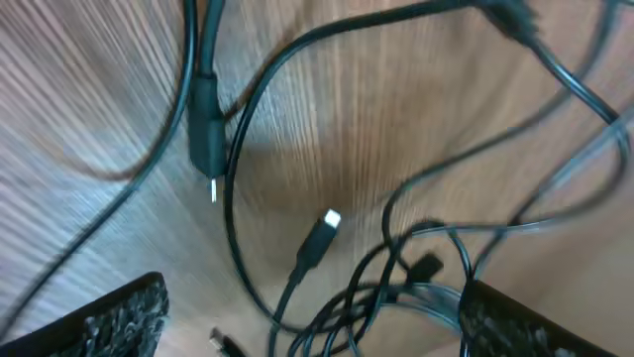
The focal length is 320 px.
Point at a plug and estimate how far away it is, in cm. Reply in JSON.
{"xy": [205, 129], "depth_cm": 11.5}
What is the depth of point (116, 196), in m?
0.13
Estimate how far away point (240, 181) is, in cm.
15.0
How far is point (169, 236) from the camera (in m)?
0.16
